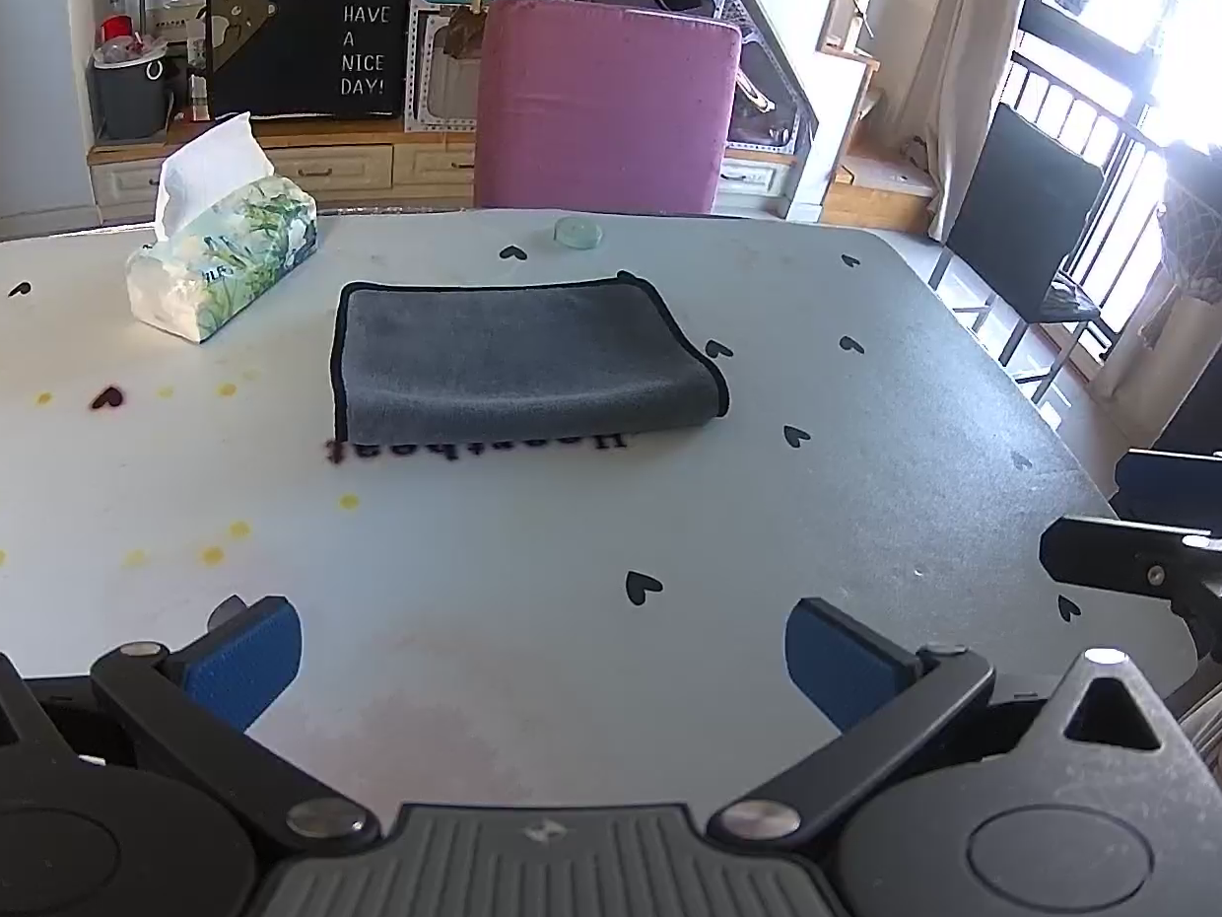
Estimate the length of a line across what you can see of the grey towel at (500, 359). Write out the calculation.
Real size ≈ 29.0 cm
Endpoints: (332, 366), (698, 351)
Size in pixels = √((698 - 332)² + (366 - 351)²) = 366 px
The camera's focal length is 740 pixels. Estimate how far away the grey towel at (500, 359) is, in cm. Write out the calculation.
Distance = focal length × real size / size in pixels = 740 × 29.0 / 366 = 58.6 cm
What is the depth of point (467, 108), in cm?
204.7
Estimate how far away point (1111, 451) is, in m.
1.899
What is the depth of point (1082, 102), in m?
2.047
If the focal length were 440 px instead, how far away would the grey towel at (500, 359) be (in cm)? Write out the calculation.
Distance = focal length × real size / size in pixels = 440 × 29.0 / 366 = 34.9 cm
